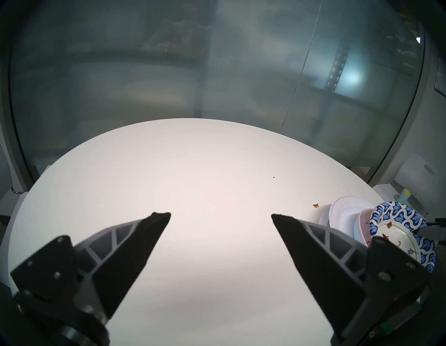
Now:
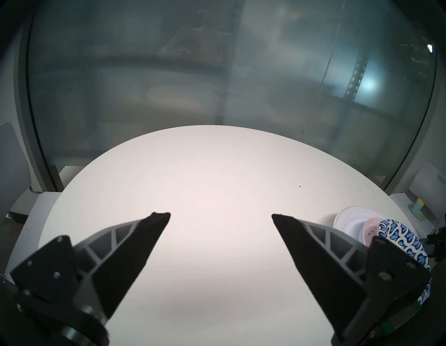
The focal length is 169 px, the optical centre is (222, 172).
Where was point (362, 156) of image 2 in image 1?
[346, 147]
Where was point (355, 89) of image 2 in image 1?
[336, 80]
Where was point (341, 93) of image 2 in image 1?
[321, 84]
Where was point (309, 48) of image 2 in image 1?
[289, 40]
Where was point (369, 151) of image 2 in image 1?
[353, 143]
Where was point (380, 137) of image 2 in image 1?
[364, 129]
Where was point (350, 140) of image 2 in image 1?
[332, 132]
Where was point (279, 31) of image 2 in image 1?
[258, 23]
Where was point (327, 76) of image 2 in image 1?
[306, 67]
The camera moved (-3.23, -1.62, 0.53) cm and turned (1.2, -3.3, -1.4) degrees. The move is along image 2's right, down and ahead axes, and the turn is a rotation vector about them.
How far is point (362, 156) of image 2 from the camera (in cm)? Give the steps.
Same point in image 1: (346, 147)
Lens distortion: too large to triangulate
Depth by eye ≈ 111.4 cm
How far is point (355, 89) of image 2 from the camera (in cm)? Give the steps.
Same point in image 1: (336, 80)
Lens distortion: too large to triangulate
Depth by eye ≈ 79.4 cm
